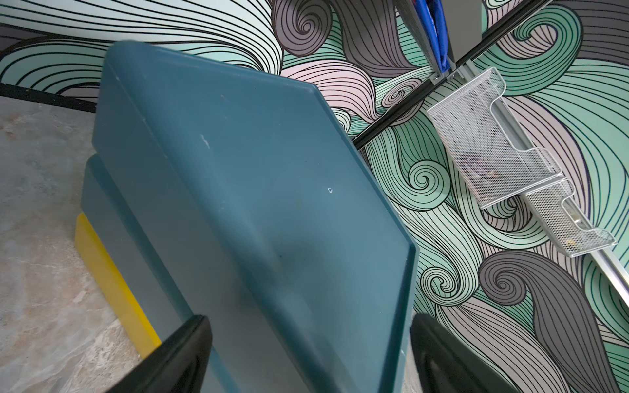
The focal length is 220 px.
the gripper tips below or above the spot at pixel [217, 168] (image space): Below
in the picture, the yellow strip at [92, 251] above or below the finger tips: Above
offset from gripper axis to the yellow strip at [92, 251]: Left: 20.3 cm / down: 4.5 cm
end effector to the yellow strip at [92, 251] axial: 9.8 cm
